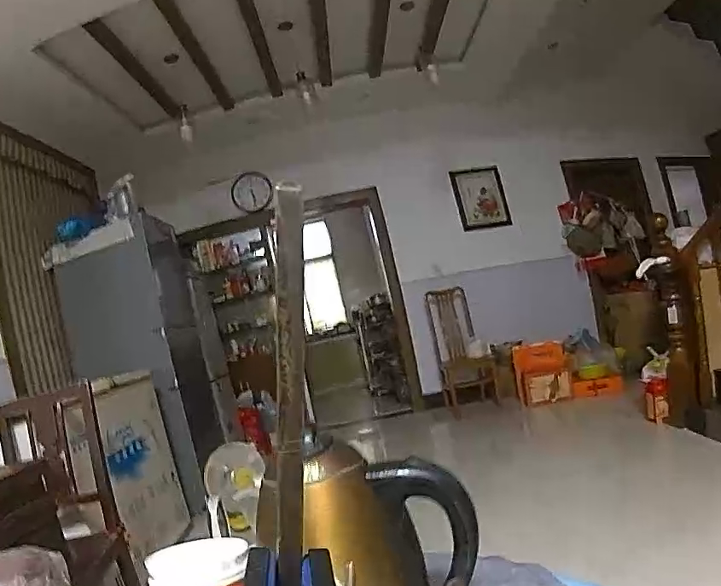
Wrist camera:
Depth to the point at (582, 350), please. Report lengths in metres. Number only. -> 4.17
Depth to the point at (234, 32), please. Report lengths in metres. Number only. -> 2.93
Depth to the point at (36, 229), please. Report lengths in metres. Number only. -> 2.71
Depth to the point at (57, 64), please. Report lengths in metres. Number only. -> 2.42
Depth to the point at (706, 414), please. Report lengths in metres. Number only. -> 2.41
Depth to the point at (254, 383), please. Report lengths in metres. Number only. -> 4.39
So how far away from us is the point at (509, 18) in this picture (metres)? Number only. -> 3.32
